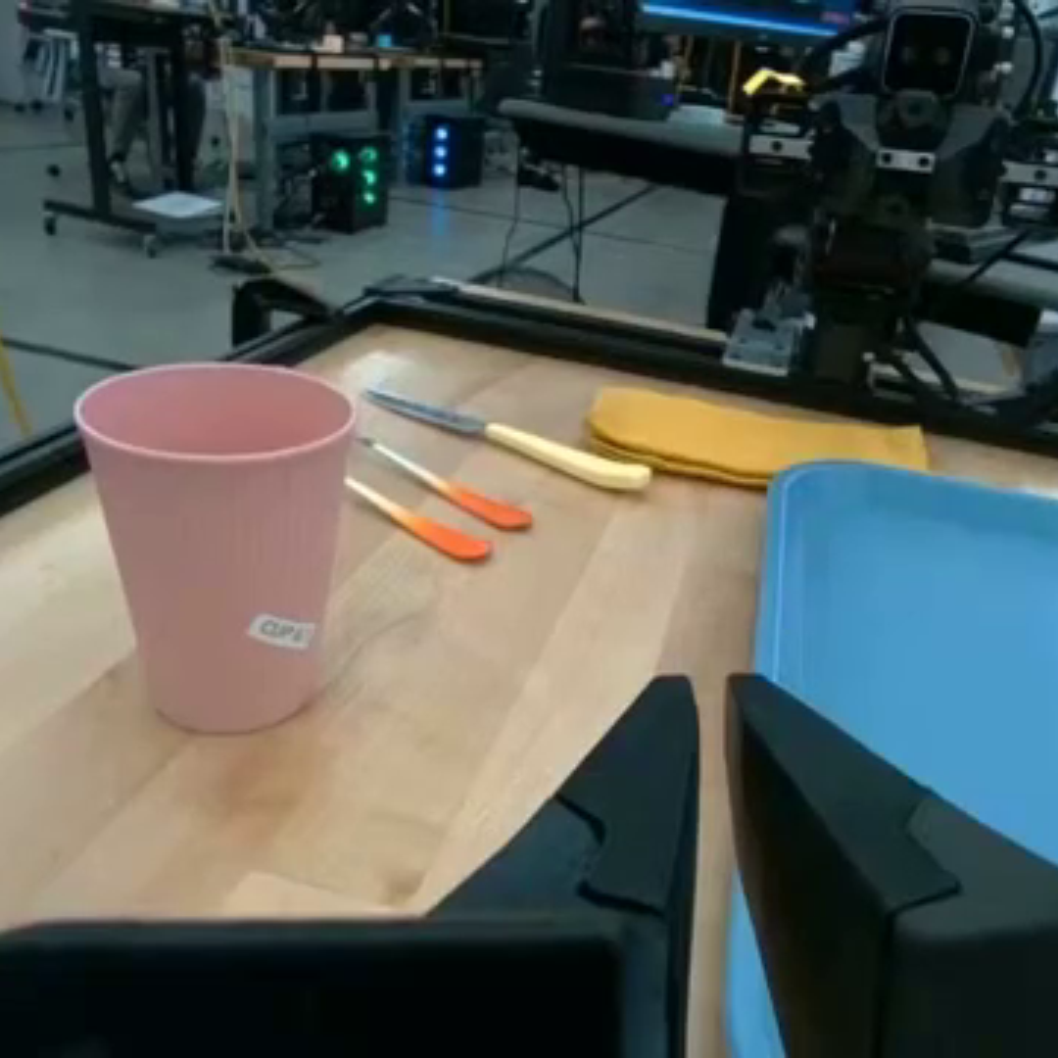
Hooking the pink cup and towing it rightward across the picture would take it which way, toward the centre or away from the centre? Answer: Toward the centre
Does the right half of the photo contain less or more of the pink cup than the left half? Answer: Less
